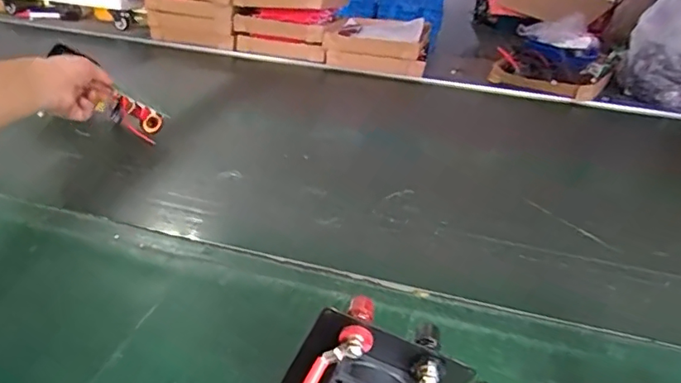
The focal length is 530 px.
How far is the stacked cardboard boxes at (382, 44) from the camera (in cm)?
132.8
